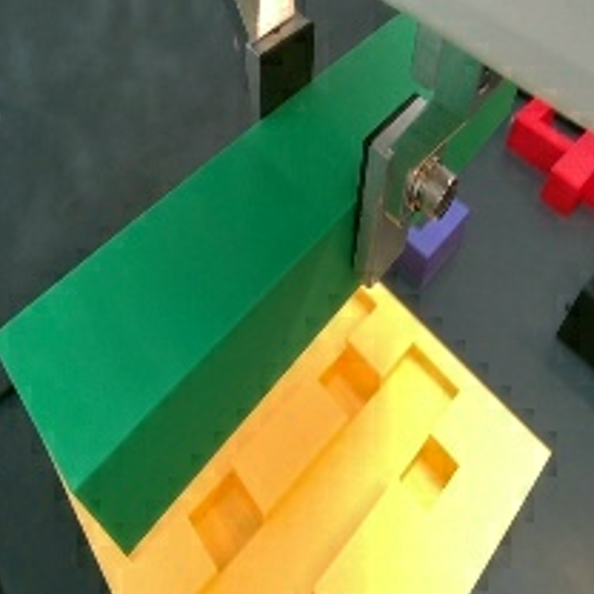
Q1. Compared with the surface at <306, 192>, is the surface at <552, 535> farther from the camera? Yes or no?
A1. yes

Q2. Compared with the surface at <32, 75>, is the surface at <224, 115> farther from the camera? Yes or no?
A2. yes

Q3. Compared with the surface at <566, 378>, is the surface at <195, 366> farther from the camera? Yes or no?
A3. no

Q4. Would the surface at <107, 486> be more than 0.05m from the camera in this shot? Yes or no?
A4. yes

